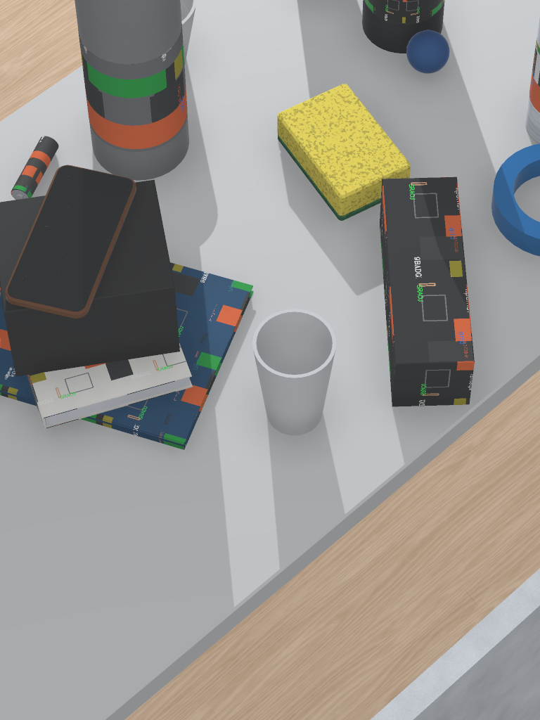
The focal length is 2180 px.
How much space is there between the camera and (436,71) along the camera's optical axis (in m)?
2.008

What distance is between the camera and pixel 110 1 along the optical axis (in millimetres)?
1763

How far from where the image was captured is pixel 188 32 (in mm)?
1979

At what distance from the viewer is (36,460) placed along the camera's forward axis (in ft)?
5.874

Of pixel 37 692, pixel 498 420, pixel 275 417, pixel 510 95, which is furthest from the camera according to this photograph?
pixel 498 420

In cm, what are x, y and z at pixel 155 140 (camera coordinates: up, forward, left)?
(19.2, 191.3, 10.0)

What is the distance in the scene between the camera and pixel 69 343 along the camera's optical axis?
1.779 m

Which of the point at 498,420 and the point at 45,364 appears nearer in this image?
the point at 45,364

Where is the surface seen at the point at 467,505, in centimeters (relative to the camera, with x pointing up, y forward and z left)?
(-16.9, 252.6, -22.9)

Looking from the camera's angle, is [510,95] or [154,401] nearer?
[154,401]

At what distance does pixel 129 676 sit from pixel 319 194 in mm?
494

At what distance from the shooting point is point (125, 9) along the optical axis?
176.9 centimetres

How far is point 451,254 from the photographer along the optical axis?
1823 millimetres

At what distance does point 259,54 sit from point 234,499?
1.576 ft

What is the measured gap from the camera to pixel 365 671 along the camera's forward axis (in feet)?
7.906

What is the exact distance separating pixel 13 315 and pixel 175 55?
280mm

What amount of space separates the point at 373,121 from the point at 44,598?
533mm
